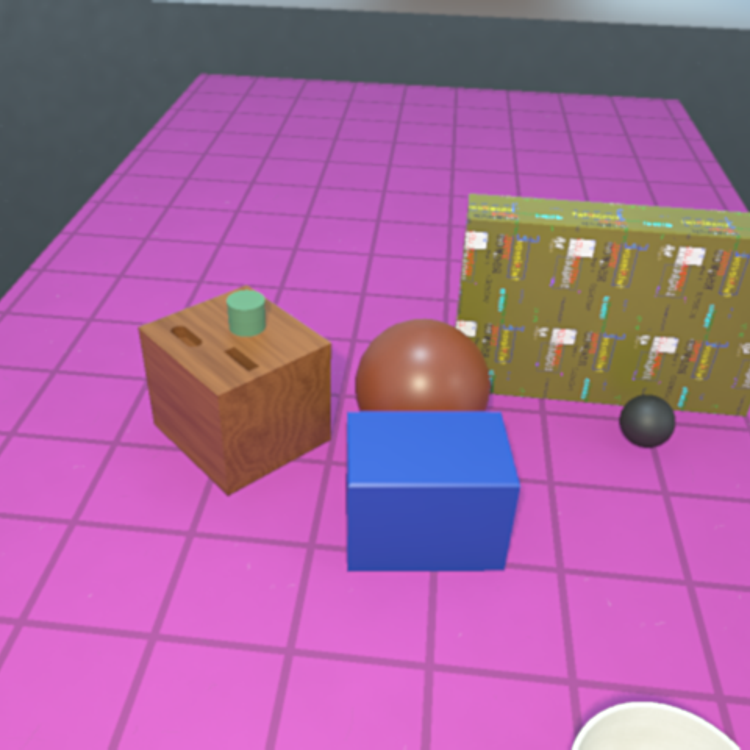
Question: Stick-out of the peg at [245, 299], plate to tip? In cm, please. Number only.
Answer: 1.5

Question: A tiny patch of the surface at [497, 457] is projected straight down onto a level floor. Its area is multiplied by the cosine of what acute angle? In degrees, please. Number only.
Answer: 0

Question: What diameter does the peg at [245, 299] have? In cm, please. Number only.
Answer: 1.8

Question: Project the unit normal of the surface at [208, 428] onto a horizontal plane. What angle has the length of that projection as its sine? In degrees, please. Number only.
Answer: 90

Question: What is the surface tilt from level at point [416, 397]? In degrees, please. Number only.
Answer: 63

